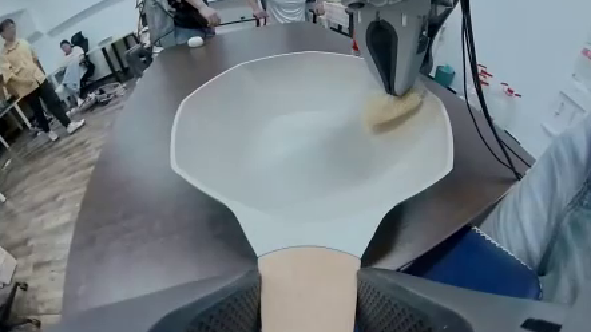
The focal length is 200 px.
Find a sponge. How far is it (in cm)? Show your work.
Pixel: (387, 111)
Edges: (364, 114), (420, 105)
Size in the image = sqrt((420 - 364)^2 + (114 - 105)^2) = 57 px
Physical size: about 7.5 cm
Distance from the camera = focal length * physical size / size in the image = 200 * 7.5 / 57 = 26.3 cm
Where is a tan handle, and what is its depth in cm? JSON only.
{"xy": [309, 285], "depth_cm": 8.4}
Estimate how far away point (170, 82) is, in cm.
50.8
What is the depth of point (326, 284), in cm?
8.4
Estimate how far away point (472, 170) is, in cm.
28.4
